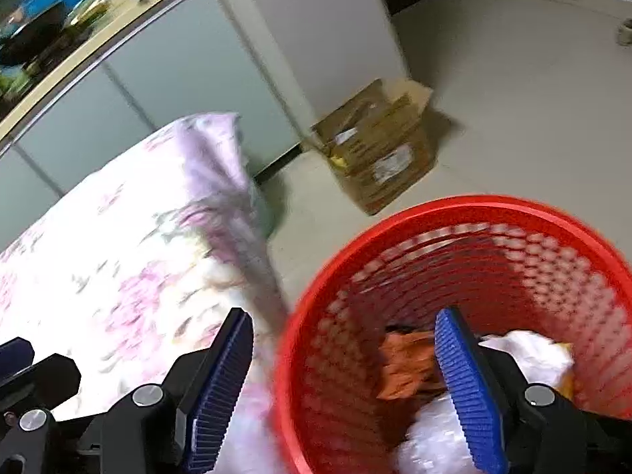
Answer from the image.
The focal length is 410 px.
Would the cardboard box at (375, 146) make it through a 10 cm-wide passage?
A. Yes B. No
Answer: B
If I drew a straight line from the cardboard box at (375, 146) to the red basket at (516, 264), how long would it be?
A. 47.1 cm B. 82.9 cm
Answer: B
What distance separates the red basket from the camera?
A. 12.6 cm B. 26.0 cm
Answer: B
